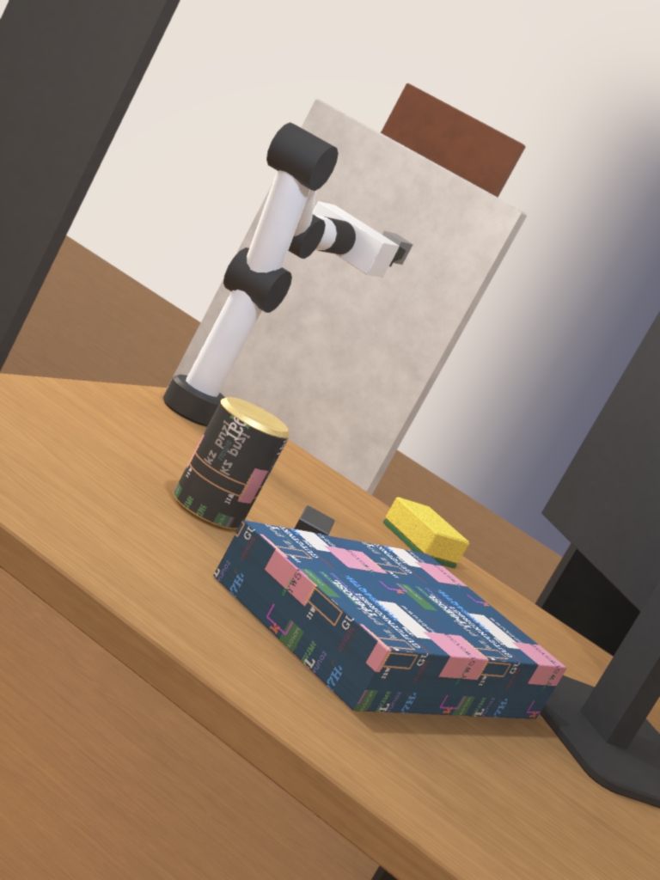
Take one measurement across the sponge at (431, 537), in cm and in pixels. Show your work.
Physical span ≈ 10.1 cm
Edges: (393, 504), (458, 561)
Span in the image = √((458 − 393)² + (561 − 504)²) = 86 px
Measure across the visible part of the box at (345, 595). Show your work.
Physical span ≈ 27.3 cm
Edges: (254, 521), (494, 717)
Span in the image = √((494 − 254)² + (717 − 521)²) = 310 px
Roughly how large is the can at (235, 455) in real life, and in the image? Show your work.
Physical span ≈ 12.3 cm
Edges: (201, 521), (260, 408)
Span in the image = √((260 − 201)² + (521 − 408)²) = 127 px
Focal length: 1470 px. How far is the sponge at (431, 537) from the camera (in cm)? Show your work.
Distance = focal length × physical span ÷ span in the image = 1470 × 10.1 ÷ 86 = 172.6 cm
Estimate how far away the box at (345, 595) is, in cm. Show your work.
Distance = focal length × physical span ÷ span in the image = 1470 × 27.3 ÷ 310 = 129.5 cm
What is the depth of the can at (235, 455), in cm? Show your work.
Distance = focal length × physical span ÷ span in the image = 1470 × 12.3 ÷ 127 = 142.4 cm
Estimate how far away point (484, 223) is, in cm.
347.9
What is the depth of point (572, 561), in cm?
250.7
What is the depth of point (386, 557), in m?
1.38
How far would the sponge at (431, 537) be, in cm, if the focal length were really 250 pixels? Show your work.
Distance = focal length × physical span ÷ span in the image = 250 × 10.1 ÷ 86 = 29.4 cm
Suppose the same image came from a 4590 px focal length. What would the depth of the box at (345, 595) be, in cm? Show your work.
Distance = focal length × physical span ÷ span in the image = 4590 × 27.3 ÷ 310 = 404.2 cm
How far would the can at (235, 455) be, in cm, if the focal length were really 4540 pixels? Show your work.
Distance = focal length × physical span ÷ span in the image = 4540 × 12.3 ÷ 127 = 439.7 cm
